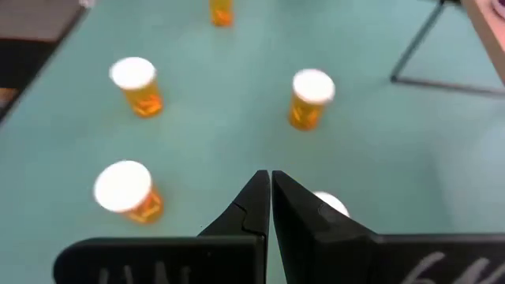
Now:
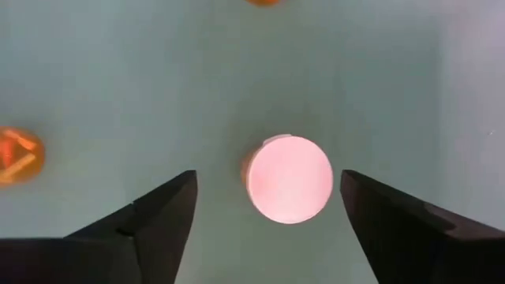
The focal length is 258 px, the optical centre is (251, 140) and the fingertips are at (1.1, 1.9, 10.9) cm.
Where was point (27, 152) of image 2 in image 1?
[156, 205]
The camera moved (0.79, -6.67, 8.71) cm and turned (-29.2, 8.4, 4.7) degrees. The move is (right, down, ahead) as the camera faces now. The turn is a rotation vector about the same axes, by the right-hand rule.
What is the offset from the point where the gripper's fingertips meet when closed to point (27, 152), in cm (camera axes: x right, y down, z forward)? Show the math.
In image 1: (156, 205)
Lens distortion: small
With the camera's turn undone = (156, 205) rotated by (29.2, -8.4, -4.7) degrees = (111, 80)
Shift in x = 111 - 27 = 84 px
Pixels from centre = 111 - 251 = -140 px
Depth = (focal length * move right - pixels from centre * move ahead) / shift = (258 * 0.79 - (-140) * 8.71) / 84 = (203.82 - (-1219.4)) / 84 = 1423.22 / 84 = 16.9 cm
Right of the camera: about -14.9 cm
Down from the camera: about 0.8 cm
From the fingertips = (right, down, depth) - fingertips = (-14.9, 0.8, 16.9) - (1.1, 1.9, 10.9) = (-16.0, -1.1, 6.0) cm
Between the fingers? no
